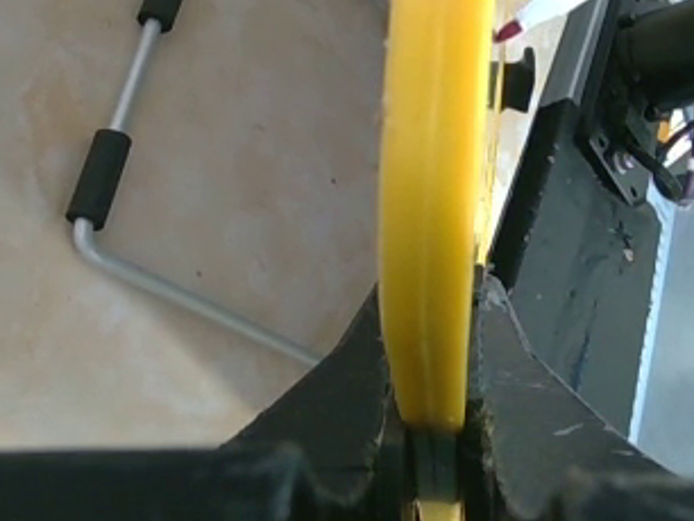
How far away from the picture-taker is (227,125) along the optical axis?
0.284 m

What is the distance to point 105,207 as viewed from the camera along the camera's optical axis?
241 mm

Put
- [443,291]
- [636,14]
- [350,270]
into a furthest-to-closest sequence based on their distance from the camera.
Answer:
1. [636,14]
2. [350,270]
3. [443,291]

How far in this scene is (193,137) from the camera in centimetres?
27.3

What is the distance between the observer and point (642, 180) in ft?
1.658

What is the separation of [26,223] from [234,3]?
4.27 inches

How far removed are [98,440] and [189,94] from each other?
105mm

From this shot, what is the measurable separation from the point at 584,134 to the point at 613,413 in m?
0.146

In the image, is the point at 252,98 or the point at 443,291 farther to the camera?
the point at 252,98

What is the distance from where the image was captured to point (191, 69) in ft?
0.904

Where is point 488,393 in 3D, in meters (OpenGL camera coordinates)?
(0.015, -0.014, -0.093)

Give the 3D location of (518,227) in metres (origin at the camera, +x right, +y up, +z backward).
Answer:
(0.081, 0.016, -0.412)

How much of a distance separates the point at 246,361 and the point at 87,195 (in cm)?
7.1

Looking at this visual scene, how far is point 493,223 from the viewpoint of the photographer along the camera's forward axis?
399 millimetres

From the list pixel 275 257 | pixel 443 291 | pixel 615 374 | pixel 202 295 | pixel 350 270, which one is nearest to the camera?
pixel 443 291

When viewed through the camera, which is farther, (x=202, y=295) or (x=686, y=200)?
(x=686, y=200)

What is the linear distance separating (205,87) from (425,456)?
0.212 meters

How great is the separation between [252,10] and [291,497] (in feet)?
0.918

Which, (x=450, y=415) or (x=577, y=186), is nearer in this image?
(x=450, y=415)

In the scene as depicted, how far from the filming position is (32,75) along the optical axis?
23.6 cm

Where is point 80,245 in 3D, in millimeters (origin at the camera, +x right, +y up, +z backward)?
(-68, 4, -237)

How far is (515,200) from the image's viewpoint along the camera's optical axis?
421 mm

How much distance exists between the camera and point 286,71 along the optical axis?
0.307 metres
